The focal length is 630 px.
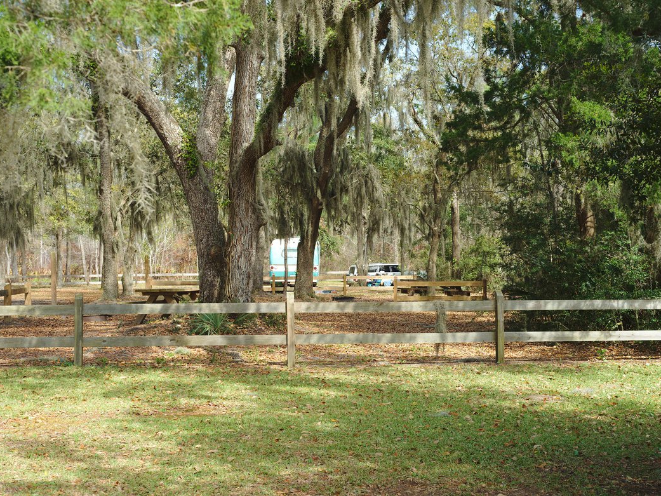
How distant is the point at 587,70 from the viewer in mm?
9927

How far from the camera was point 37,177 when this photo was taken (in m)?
18.3

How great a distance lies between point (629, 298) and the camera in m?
10.5

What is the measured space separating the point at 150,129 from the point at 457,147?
423 inches

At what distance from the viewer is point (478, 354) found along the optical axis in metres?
10.7

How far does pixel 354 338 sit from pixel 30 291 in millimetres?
9765

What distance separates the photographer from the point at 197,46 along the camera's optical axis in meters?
4.43

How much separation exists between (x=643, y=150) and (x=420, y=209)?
18.6m

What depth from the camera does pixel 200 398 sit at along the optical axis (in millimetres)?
6945

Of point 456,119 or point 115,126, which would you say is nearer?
point 115,126

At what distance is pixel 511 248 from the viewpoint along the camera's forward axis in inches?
511

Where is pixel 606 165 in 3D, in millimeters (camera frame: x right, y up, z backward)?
(3064, 916, -7070)

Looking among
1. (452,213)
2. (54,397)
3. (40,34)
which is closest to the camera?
(40,34)

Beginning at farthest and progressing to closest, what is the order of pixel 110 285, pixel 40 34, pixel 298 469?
pixel 110 285
pixel 298 469
pixel 40 34

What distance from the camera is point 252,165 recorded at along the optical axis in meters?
11.5

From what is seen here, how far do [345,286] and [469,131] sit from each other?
1303cm

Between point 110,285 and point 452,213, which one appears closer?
point 110,285

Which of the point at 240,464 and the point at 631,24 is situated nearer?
the point at 240,464

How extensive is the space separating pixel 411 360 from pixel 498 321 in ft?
5.01

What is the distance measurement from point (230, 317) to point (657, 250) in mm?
7417

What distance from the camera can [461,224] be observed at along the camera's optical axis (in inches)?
1260

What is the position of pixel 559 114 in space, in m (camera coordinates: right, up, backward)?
(4.05, 2.37, -11.28)

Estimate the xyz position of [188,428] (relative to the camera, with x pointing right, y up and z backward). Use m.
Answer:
(-1.30, -1.65, -5.73)
